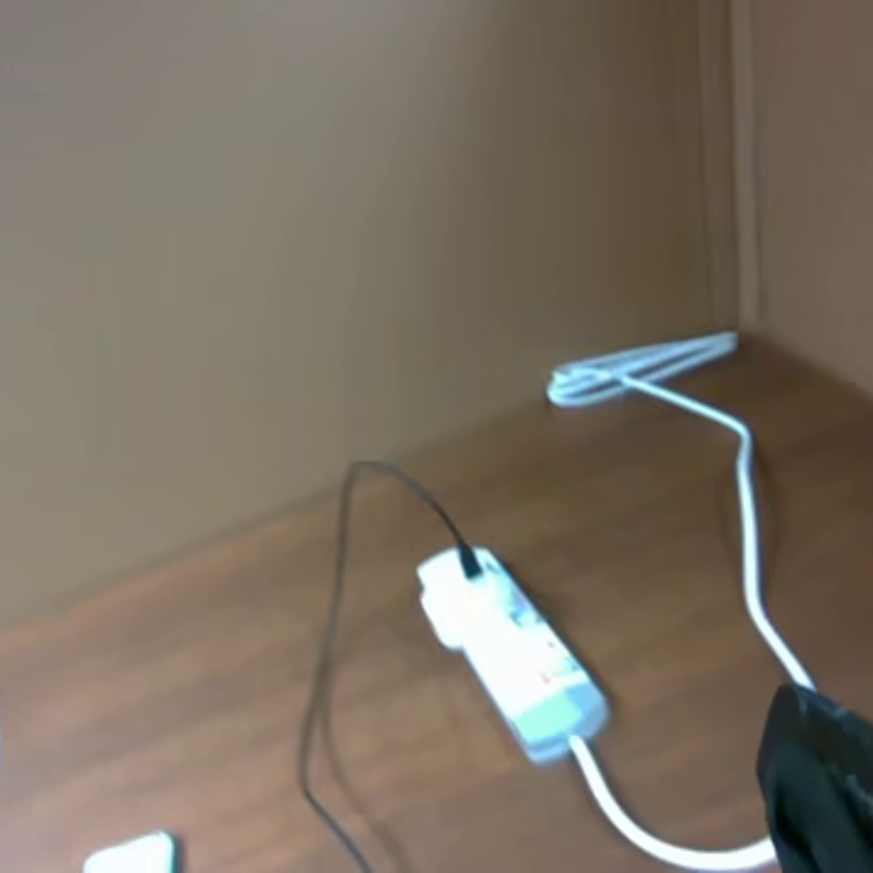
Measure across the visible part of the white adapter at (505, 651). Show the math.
Physical size ≈ 6.9 cm
Edges: (477, 672), (546, 621)
Apparent size = sqrt((546 - 477)^2 + (672 - 621)^2) = 86 px
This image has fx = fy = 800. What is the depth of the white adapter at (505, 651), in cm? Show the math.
Depth = focal length * physical size / apparent size = 800 * 6.9 / 86 = 64.2 cm
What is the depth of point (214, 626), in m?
0.755
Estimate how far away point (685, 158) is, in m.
0.801
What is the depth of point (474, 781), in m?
0.548
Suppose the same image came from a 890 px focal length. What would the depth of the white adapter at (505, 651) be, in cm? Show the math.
Depth = focal length * physical size / apparent size = 890 * 6.9 / 86 = 71.4 cm
